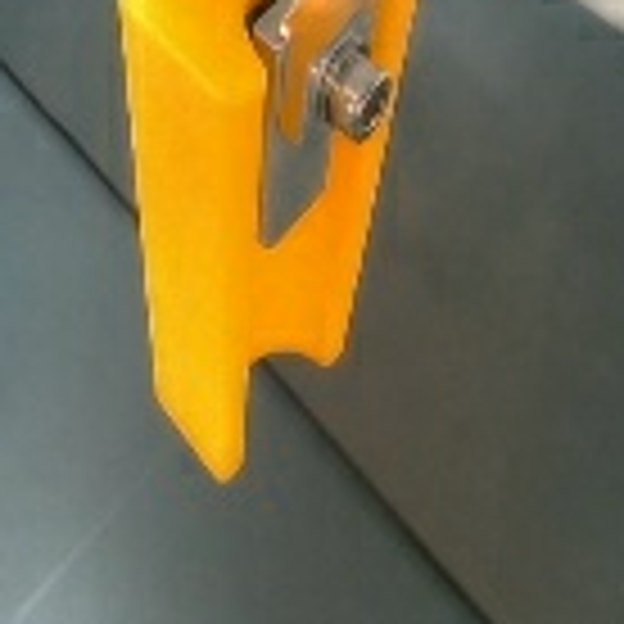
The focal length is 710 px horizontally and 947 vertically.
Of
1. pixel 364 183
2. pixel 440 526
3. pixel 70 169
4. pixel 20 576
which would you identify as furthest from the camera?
pixel 70 169

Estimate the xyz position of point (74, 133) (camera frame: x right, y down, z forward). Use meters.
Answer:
(-0.142, -0.081, 0.408)

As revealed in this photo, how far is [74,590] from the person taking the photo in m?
0.301

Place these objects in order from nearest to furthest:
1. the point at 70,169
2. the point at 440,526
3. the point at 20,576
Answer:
1. the point at 20,576
2. the point at 440,526
3. the point at 70,169

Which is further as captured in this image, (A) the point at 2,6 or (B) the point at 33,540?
(A) the point at 2,6

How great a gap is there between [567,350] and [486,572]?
7.9 cm

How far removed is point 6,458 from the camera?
12.65 inches

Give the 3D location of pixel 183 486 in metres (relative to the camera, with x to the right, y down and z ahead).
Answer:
(-0.061, 0.062, 0.331)

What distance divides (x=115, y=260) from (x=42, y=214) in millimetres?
50

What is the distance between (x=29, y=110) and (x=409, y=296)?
0.843 ft

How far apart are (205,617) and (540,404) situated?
0.156 meters

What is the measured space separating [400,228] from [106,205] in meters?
0.175

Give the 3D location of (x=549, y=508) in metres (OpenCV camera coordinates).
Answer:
(0.096, 0.060, 0.308)

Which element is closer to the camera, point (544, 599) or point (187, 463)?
point (544, 599)

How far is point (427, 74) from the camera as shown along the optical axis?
1.059 feet

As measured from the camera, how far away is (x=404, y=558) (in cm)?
33.3

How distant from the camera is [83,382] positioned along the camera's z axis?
34.6 centimetres

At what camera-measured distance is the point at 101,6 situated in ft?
1.302

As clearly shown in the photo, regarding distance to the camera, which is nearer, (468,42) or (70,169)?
(468,42)

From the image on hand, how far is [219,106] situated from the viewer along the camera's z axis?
118 mm

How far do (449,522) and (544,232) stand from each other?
0.102 metres

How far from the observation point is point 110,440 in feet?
1.099

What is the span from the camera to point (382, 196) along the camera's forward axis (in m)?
0.333
